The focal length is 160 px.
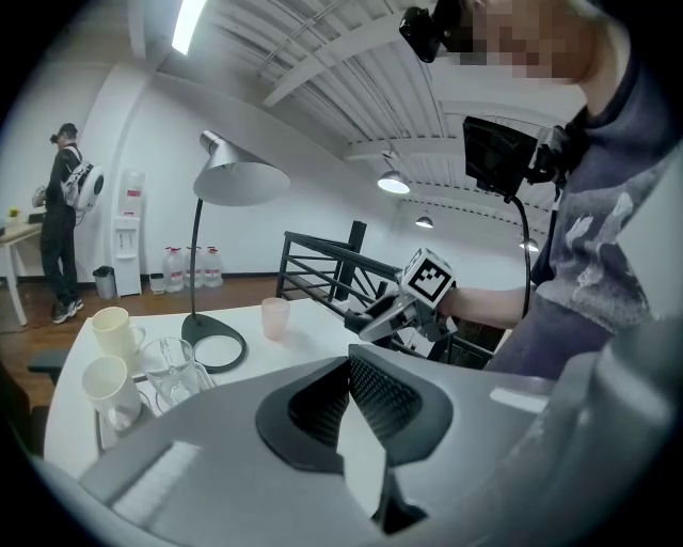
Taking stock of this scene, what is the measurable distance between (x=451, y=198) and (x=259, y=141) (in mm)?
3716

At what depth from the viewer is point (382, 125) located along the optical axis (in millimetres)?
1887

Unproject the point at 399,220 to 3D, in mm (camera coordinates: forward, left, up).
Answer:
(4320, -1575, 1437)

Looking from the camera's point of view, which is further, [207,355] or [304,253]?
[304,253]

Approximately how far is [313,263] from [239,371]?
2574 millimetres

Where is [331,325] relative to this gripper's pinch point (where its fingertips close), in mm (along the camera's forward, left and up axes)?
(458, 54, -143)

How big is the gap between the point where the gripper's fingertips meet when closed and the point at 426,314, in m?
0.172

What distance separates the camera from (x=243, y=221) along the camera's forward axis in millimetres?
1999

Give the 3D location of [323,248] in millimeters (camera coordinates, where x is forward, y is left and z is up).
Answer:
(1127, 142, 163)

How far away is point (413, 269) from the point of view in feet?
0.753

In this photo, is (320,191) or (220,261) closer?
(220,261)

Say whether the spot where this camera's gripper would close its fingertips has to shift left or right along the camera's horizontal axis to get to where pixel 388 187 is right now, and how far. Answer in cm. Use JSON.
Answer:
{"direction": "right", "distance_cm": 63.9}

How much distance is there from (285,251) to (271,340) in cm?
111.9

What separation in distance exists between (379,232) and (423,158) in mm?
2098

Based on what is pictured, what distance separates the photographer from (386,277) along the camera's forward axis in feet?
2.810

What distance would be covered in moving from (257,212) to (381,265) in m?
2.069

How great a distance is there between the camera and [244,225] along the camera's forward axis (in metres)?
2.028

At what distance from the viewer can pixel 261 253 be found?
7.666 feet

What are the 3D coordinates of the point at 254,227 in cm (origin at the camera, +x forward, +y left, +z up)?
(212.6, 129.6, 64.4)

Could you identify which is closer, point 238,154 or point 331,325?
point 238,154

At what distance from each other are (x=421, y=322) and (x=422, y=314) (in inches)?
0.54

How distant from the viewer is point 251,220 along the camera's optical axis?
2064 millimetres

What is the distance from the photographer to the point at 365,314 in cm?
31.0

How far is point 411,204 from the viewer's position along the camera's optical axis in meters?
4.157

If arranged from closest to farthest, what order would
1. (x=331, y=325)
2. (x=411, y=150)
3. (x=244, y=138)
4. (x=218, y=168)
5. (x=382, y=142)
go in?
(x=218, y=168), (x=331, y=325), (x=244, y=138), (x=411, y=150), (x=382, y=142)

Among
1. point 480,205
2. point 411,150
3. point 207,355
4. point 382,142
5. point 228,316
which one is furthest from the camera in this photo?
point 480,205

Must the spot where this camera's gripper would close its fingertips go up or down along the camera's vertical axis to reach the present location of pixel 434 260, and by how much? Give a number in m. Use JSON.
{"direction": "up", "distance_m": 0.070}
